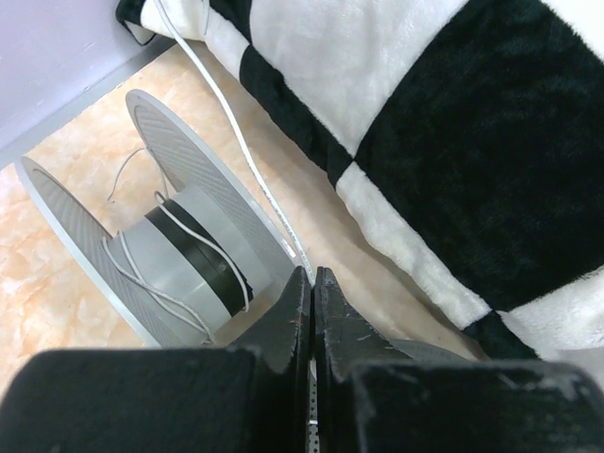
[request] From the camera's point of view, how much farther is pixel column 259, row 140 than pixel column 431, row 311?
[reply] approx. 6.6 cm
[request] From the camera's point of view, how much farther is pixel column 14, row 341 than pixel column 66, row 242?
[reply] approx. 17.8 cm
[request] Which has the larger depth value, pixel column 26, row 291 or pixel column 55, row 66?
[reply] pixel column 55, row 66
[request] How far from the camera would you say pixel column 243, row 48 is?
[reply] approx. 36.3 cm
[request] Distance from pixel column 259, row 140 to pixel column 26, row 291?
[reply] approx. 24.4 cm
